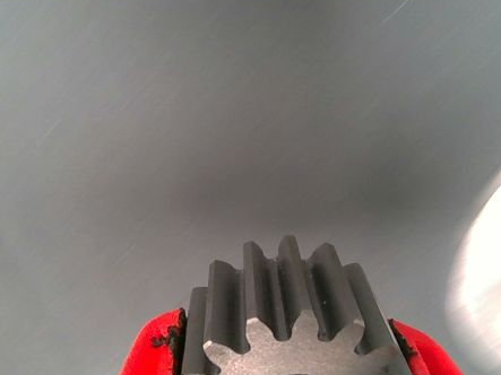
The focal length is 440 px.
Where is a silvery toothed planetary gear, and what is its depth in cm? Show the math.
Position in the image: (296, 363)
Edges: (185, 352), (403, 359)
Span in pixels = sqrt((403 - 185)^2 + (359 - 352)^2) = 218 px
Physical span ≈ 3.8 cm
Distance from the camera = focal length * physical span / span in pixels = 440 * 3.8 / 218 = 7.7 cm
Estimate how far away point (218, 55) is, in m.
0.124
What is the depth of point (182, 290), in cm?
16.6
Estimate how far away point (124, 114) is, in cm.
13.1
